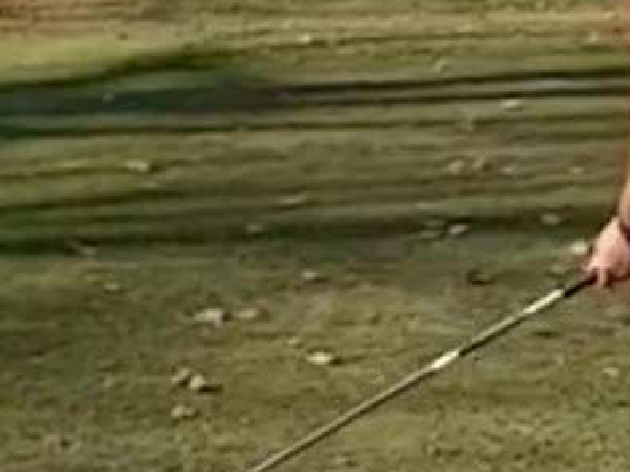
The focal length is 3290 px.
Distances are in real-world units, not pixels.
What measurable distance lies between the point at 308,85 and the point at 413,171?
3646 millimetres

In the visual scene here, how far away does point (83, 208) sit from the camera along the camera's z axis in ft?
38.6

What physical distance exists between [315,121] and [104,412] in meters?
6.44

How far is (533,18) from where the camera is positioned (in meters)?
21.9

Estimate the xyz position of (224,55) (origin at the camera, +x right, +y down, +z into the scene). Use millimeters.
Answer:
(-500, -999, 18208)

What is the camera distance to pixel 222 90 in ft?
52.7

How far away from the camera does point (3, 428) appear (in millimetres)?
7985

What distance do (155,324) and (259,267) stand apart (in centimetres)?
103

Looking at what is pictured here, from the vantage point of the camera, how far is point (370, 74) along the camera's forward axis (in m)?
16.7

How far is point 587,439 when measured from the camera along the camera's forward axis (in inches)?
303

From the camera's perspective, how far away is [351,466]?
24.4 feet

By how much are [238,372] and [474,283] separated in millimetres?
1512

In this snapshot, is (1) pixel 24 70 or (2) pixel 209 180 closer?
(2) pixel 209 180

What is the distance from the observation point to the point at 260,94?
15762 millimetres

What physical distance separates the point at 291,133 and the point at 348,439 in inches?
251

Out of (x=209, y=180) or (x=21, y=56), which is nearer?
(x=209, y=180)

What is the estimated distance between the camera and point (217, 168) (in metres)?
12.9

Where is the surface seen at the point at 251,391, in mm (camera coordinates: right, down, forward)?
(-162, 396, 8407)

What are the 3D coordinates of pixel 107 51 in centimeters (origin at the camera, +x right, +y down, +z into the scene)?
(-120, -106, 1911)

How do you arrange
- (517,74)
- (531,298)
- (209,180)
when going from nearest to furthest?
(531,298) → (209,180) → (517,74)

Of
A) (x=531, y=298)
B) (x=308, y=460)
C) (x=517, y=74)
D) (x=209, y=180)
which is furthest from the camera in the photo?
(x=517, y=74)

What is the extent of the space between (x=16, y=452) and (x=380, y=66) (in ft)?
31.5
